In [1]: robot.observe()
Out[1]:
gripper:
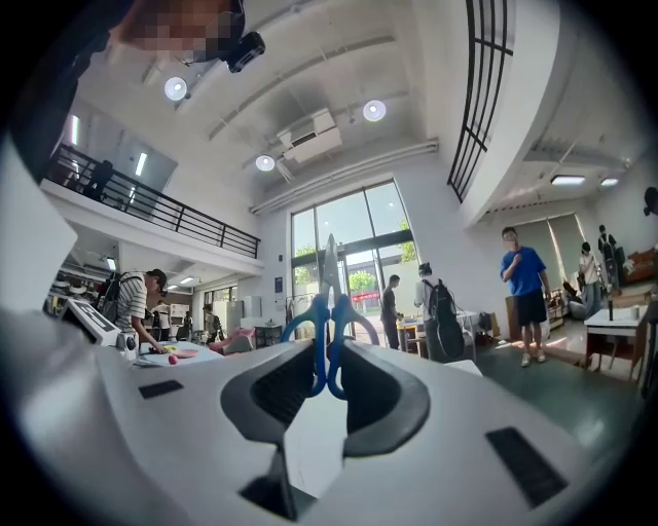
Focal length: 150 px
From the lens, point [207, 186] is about three hundred fifty-nine centimetres away.
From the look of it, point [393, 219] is three hundred eighty-seven centimetres from the camera.
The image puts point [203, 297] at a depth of five hundred seventy-seven centimetres.
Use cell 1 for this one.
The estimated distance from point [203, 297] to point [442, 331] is eight hundred thirty-one centimetres.
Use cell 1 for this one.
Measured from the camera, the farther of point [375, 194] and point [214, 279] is point [214, 279].
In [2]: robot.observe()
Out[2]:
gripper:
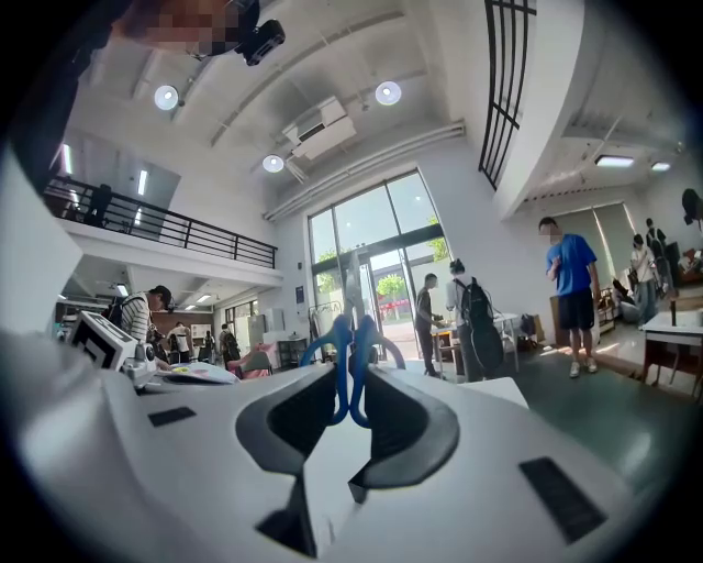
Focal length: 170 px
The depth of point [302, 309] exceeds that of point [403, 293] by seventy-two centimetres.
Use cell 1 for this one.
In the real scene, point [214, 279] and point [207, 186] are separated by three hundred seventy-one centimetres, point to point.
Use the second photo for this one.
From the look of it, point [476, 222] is two hundred eighty centimetres from the camera.
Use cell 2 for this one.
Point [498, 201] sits two hundred thirty-nine centimetres from the camera.
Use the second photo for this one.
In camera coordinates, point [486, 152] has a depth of two hundred twenty-eight centimetres.
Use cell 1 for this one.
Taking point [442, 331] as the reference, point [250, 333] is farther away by one hundred centimetres.
